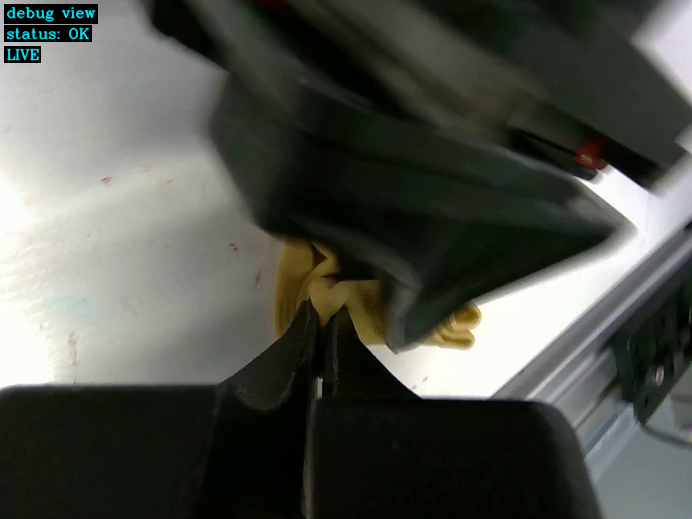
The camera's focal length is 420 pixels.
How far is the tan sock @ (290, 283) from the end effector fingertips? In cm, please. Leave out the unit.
1.7
